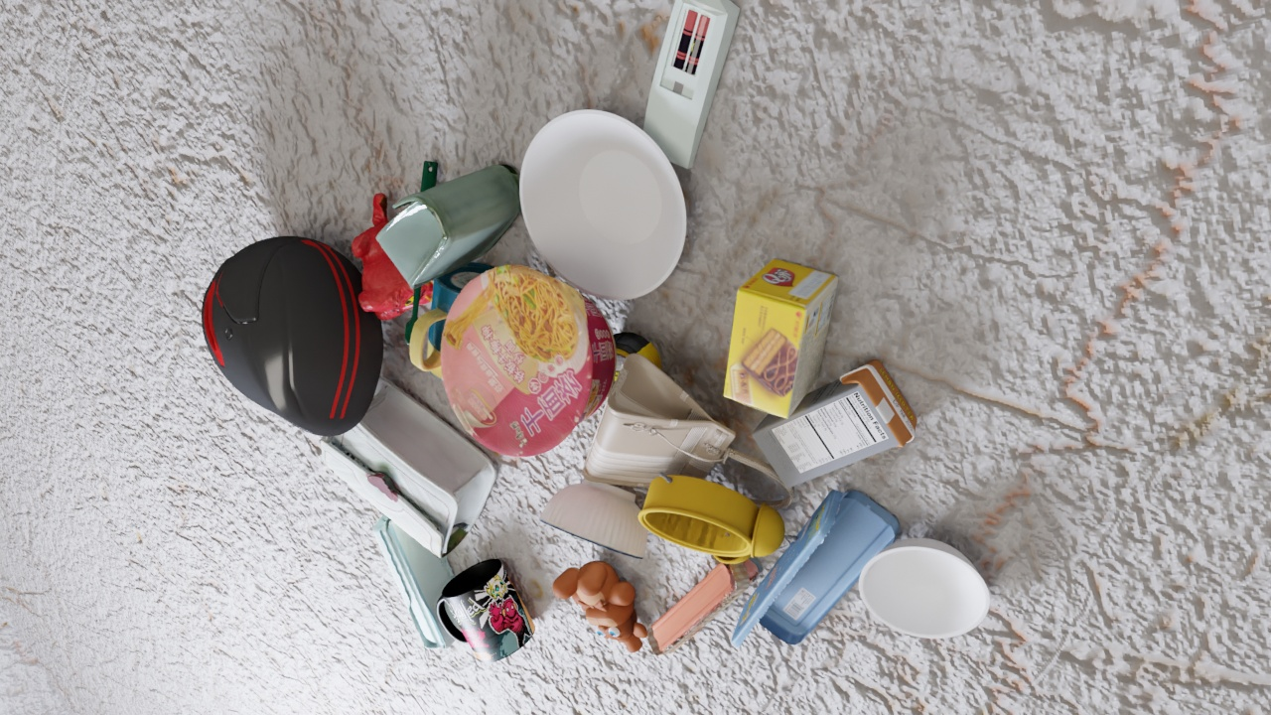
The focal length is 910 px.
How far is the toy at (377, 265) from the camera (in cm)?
98.6
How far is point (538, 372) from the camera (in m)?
0.83
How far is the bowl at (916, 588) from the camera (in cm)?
81.9
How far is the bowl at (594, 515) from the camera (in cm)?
96.7
